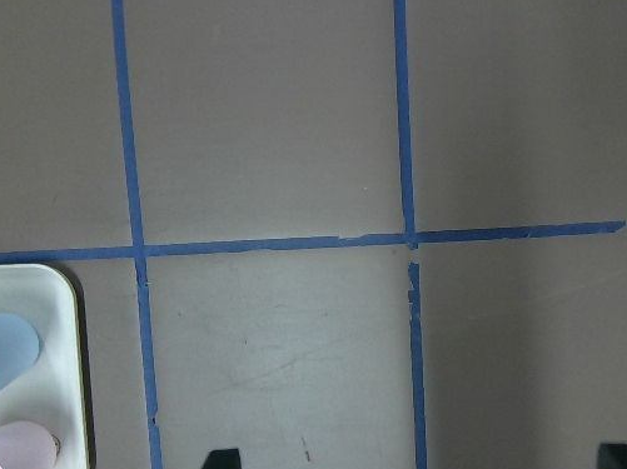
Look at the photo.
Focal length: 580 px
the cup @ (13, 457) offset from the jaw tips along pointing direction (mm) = 285
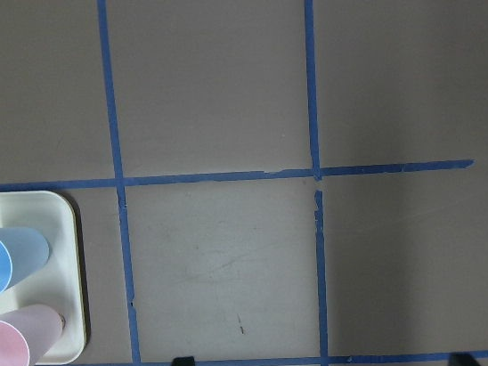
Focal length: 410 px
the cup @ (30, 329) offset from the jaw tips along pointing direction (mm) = 287
